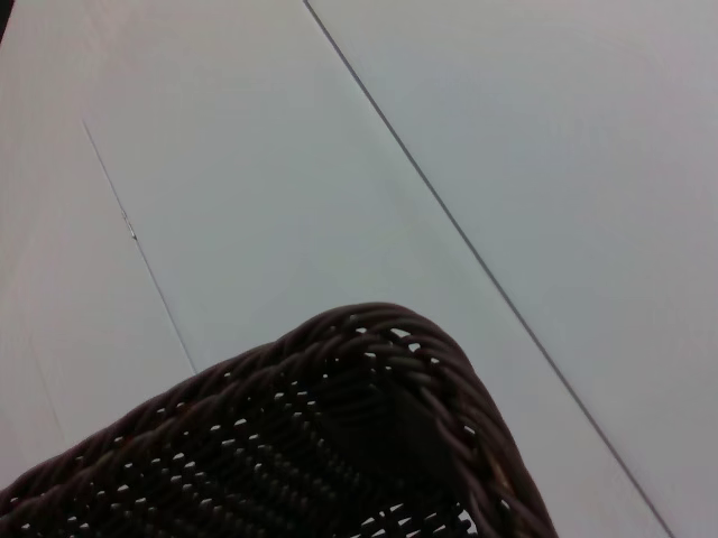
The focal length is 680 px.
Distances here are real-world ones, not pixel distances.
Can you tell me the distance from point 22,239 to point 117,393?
0.360 m

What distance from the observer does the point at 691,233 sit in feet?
1.417

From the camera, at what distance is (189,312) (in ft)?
2.557

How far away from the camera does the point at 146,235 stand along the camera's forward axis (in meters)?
0.844

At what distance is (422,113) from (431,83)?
0.083 ft

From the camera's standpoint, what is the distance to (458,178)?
1.780 feet

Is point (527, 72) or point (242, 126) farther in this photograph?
point (242, 126)

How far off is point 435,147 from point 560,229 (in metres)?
0.130

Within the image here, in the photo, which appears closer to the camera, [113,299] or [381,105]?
[381,105]

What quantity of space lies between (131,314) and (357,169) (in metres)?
0.408

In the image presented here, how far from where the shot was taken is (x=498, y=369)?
513mm

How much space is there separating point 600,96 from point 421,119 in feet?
0.491

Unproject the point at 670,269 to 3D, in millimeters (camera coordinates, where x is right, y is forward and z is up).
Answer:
(194, 438, 1)

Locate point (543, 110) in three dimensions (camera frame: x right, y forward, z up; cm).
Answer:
(12.9, 49.8, 11.7)

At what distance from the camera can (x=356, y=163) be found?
0.614 metres

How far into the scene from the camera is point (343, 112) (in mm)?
625

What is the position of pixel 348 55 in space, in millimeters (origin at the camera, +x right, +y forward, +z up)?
(-17, 624, 197)

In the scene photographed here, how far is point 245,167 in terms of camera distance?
0.718 metres

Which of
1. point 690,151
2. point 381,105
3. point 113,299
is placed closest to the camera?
point 690,151

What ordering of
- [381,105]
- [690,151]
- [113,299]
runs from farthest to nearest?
[113,299] > [381,105] > [690,151]

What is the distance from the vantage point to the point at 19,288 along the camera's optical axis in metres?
1.083

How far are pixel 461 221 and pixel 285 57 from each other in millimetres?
272
